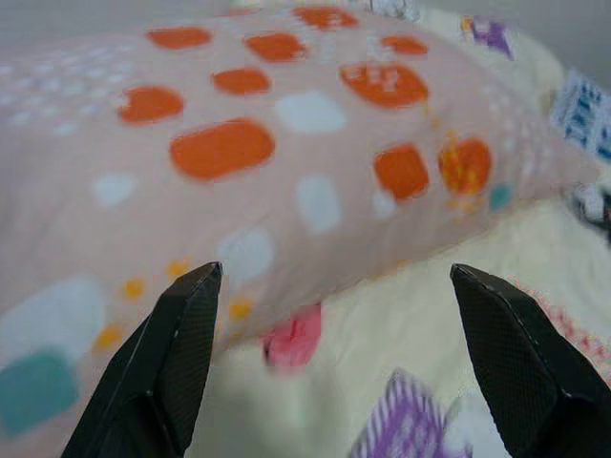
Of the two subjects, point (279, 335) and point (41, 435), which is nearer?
point (41, 435)

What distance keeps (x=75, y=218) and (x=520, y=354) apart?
0.828ft

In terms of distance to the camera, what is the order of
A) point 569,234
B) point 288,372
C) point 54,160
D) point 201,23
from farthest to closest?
1. point 569,234
2. point 201,23
3. point 288,372
4. point 54,160

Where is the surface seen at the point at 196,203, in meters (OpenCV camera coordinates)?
(-0.079, -0.013, 0.258)

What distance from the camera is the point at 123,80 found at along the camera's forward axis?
0.309m

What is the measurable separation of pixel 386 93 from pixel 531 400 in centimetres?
33.2

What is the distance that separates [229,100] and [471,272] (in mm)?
259

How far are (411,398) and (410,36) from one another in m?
0.384

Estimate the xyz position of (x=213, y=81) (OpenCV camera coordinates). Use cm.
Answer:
(-8.4, -11.9, 32.1)

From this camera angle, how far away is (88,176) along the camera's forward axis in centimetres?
25.1

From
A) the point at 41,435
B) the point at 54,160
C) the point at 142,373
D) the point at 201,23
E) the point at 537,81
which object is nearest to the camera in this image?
the point at 142,373

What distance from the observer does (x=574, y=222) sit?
484 mm

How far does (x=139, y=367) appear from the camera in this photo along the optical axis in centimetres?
6.9

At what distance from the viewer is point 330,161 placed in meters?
0.308

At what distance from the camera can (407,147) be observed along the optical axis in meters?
0.348

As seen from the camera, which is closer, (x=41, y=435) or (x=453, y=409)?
(x=41, y=435)

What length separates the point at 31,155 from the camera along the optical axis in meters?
0.260

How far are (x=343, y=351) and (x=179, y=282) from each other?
25.8 centimetres

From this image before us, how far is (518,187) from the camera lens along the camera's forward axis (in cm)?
43.5

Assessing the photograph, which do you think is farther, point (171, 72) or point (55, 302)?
point (171, 72)

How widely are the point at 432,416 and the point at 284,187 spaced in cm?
22.6

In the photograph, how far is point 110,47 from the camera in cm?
34.7

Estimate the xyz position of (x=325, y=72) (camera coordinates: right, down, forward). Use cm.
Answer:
(1.1, -14.0, 35.8)
